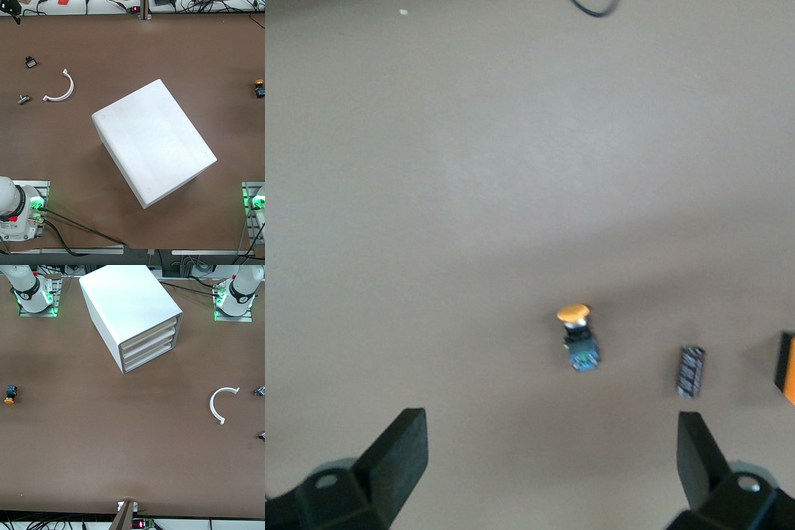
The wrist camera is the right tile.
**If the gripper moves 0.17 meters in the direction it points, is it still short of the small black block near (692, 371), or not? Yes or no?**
Yes

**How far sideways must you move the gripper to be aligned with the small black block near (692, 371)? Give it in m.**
0.151 meters to the right or so.

